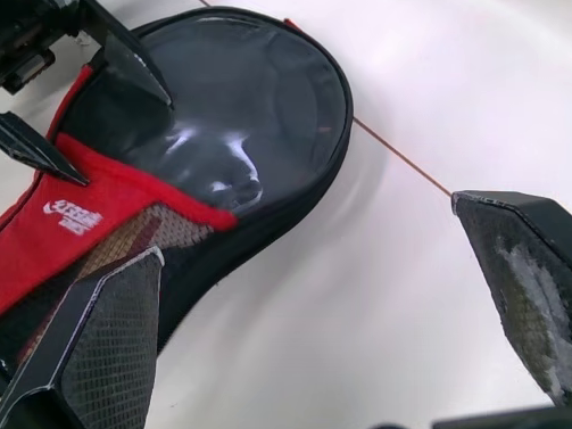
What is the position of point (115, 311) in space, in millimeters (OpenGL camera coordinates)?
(-30, -17, -76)

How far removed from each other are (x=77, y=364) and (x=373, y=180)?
0.23m

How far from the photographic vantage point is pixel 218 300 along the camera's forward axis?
22.5cm

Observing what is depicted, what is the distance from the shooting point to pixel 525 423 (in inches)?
1.88

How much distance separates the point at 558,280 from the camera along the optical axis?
6.9 centimetres

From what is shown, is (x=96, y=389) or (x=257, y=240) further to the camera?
(x=257, y=240)

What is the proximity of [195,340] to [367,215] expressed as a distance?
0.12 meters

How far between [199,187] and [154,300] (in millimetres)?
152

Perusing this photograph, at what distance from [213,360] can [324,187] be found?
11.6cm

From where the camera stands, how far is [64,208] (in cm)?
22.6

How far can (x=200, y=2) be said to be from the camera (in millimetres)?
331

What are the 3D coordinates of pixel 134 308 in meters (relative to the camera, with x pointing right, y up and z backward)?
(-0.029, -0.018, -0.085)

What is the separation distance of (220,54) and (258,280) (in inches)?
5.99

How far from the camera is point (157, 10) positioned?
1.036 ft

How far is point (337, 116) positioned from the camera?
282 millimetres

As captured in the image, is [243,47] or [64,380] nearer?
[64,380]

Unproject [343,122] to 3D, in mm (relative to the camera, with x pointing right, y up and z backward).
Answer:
(36, 57, -281)

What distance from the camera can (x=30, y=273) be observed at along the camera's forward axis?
21.0 centimetres

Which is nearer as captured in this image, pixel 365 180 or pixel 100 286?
pixel 100 286

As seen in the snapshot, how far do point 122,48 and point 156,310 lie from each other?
208 mm

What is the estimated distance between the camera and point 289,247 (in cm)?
24.6
